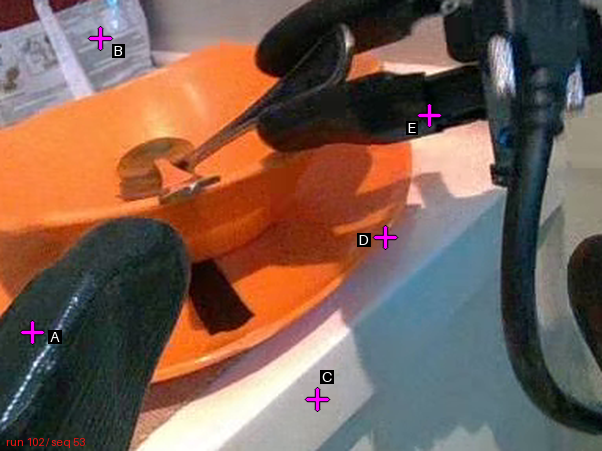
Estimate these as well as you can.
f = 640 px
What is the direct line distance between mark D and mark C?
3.1 inches
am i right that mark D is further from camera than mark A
yes
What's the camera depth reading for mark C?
9.0 inches
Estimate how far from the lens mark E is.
7.3 inches
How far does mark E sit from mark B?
15.1 inches
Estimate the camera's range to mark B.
19.5 inches
